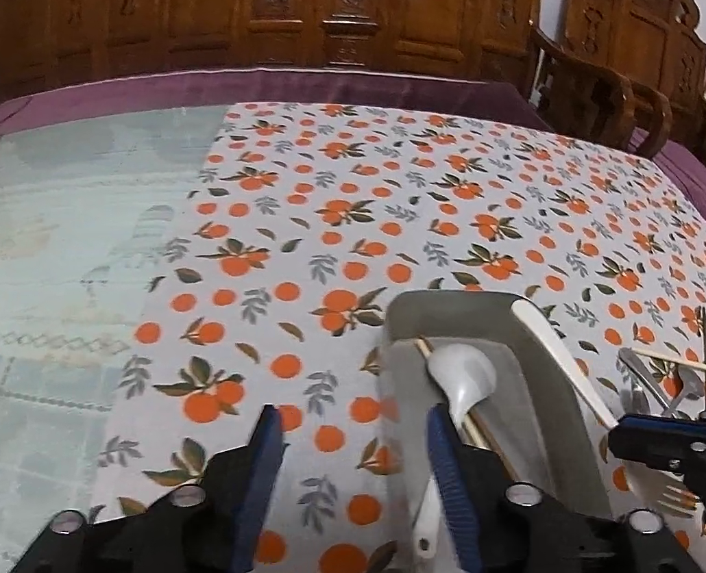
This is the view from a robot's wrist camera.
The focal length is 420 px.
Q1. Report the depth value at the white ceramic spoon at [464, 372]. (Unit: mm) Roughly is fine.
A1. 281

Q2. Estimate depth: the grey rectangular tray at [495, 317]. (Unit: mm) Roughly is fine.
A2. 313

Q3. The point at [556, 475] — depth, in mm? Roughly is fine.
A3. 246

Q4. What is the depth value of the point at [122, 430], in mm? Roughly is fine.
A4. 249

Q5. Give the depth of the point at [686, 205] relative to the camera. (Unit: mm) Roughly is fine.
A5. 597

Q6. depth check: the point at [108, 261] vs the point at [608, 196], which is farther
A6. point at [608, 196]

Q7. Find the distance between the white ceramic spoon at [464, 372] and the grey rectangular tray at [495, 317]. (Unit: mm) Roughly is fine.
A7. 58

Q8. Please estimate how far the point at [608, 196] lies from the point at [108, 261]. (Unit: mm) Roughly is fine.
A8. 665

